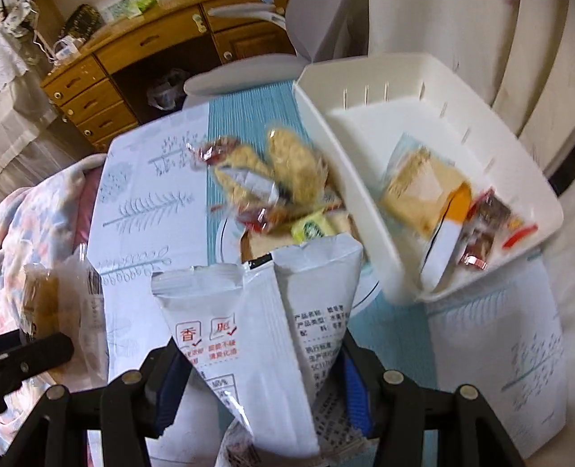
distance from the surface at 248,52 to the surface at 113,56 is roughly 59.5 centimeters
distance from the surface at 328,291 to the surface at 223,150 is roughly 29.2 centimeters
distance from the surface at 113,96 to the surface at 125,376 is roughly 139.1 centimeters
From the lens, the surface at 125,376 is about 6.8 centimeters away.
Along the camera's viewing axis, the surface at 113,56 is 81.9 centimeters out.
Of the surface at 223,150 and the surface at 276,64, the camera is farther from the surface at 276,64.
